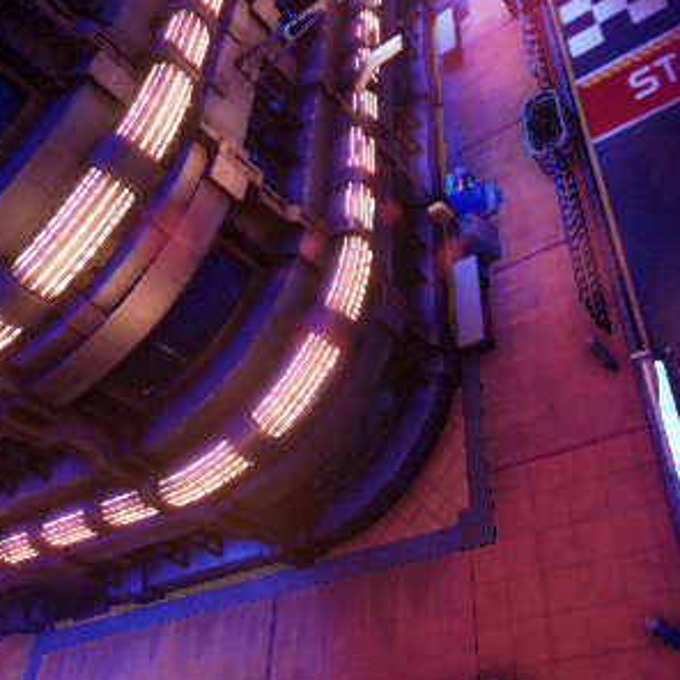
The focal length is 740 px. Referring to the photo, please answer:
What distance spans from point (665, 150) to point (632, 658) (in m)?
10.6

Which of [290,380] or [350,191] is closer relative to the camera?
[290,380]

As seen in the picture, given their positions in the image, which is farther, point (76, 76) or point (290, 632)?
point (290, 632)

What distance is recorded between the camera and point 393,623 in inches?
585

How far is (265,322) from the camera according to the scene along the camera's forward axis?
13.0 m

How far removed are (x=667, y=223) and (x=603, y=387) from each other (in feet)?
13.1

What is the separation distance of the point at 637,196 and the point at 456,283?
4555 millimetres

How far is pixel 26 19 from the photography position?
10.3 meters

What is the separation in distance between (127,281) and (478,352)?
8338 mm

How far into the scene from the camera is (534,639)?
12.9 metres

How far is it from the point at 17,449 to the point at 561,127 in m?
14.0

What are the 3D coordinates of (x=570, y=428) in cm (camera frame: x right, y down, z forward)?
(446, 161, 1429)

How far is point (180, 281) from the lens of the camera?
11809 mm

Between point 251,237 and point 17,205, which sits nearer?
point 17,205

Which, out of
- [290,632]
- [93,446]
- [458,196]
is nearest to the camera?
[93,446]

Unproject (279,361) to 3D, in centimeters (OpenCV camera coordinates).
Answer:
(-107, 30, 1330)

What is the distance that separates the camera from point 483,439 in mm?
15476

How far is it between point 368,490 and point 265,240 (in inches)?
232

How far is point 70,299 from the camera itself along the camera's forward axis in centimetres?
1137

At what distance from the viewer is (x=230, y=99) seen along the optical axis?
13.5 metres

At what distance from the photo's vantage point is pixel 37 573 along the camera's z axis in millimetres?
18899

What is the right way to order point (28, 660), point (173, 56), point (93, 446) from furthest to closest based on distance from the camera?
point (28, 660) > point (93, 446) > point (173, 56)

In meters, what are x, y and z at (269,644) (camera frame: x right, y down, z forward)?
(-1.45, 6.32, 16.66)
